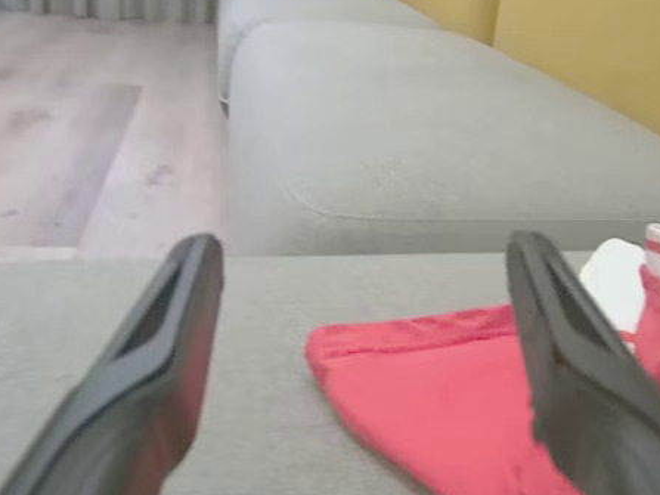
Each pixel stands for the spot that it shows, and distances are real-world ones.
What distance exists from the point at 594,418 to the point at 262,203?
66.6 cm

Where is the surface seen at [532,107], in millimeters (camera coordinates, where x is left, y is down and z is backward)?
(-270, -187, -942)

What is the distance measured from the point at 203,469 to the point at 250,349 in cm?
8.4

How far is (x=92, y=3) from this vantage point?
3518 millimetres

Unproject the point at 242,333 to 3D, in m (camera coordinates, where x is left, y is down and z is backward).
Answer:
(0.043, 0.042, -0.366)

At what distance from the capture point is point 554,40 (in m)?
1.368

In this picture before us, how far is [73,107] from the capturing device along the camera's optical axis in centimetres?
207.0

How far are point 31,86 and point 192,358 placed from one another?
2.399 meters

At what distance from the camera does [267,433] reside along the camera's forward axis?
0.297 m

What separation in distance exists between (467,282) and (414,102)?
0.501 m

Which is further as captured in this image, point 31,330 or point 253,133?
point 253,133

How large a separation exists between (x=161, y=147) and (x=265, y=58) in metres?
0.660

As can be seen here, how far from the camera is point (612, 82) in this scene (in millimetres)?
1157

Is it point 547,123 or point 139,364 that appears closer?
point 139,364

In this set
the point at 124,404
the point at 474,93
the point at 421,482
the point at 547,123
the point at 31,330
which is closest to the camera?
the point at 124,404

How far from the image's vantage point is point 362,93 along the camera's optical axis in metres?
0.934

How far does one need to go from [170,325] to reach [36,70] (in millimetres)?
2608

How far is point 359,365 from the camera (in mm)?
322

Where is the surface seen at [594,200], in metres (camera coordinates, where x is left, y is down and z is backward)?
(-0.258, -0.046, -0.692)

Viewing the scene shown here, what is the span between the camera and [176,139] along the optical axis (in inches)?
73.73

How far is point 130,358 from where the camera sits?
0.082 m

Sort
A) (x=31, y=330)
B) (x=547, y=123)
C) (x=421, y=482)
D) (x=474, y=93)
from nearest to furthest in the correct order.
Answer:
1. (x=421, y=482)
2. (x=31, y=330)
3. (x=547, y=123)
4. (x=474, y=93)

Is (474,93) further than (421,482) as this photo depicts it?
Yes
